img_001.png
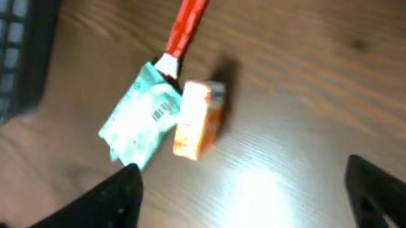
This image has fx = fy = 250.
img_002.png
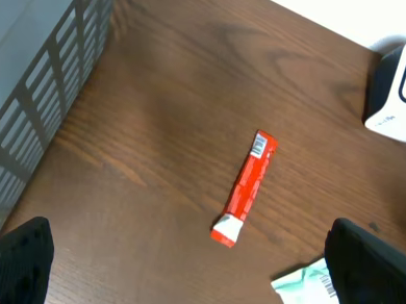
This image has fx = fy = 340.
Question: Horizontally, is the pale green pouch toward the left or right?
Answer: Right.

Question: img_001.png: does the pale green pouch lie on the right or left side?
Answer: Left.

